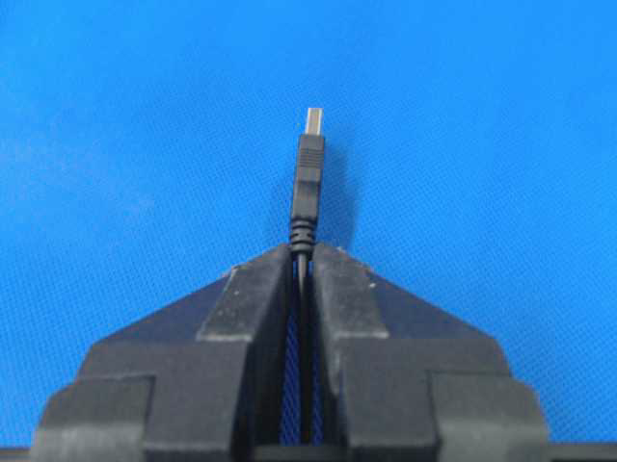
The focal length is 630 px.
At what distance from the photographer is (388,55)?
205 millimetres

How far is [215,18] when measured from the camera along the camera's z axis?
0.213 metres

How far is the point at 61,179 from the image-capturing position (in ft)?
0.596

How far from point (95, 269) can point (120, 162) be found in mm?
35

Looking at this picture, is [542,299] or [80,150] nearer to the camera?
[542,299]

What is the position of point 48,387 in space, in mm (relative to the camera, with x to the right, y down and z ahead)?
(-62, 36, 152)

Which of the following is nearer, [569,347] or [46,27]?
[569,347]

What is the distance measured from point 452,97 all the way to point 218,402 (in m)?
0.145

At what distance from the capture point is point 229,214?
0.176 meters

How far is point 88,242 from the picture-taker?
17.1cm

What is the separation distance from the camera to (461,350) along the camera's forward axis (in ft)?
0.290

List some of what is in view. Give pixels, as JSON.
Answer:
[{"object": "wire", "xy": [306, 183]}]

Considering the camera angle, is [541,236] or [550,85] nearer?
[541,236]

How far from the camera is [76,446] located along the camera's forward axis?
7.8cm

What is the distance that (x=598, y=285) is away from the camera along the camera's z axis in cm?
16.5

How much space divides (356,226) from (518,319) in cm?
4.9

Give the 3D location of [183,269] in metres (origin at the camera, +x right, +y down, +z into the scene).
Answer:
(-0.032, 0.008, 0.167)

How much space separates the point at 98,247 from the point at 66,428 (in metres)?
0.100
